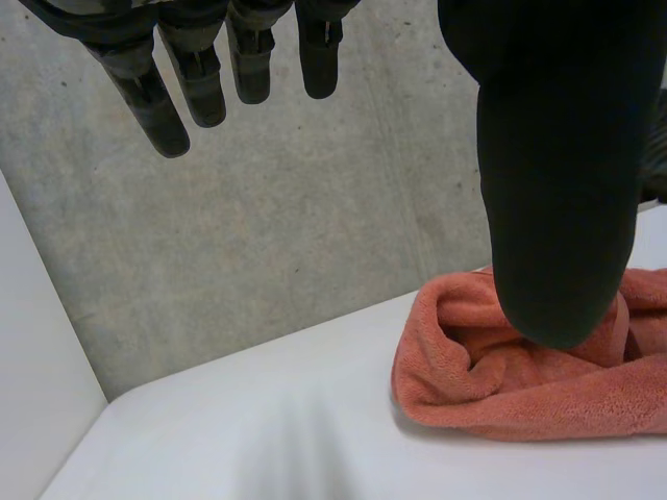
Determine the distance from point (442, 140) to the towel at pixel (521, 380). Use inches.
18.2 in
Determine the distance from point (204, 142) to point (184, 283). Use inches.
8.9 in
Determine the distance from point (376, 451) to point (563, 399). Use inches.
6.4 in
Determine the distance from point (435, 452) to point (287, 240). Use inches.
16.4 in
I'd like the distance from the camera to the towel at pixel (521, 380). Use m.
0.335 m
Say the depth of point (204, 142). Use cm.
62.9 cm
